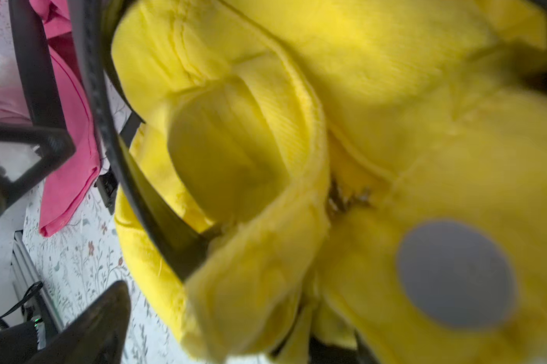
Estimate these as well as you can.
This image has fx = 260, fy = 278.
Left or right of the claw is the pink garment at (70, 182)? Left
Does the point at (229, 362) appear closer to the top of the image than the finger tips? No
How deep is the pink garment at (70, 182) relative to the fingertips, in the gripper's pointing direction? Around 262 mm
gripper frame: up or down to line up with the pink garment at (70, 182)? Down
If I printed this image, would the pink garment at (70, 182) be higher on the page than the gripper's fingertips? Yes
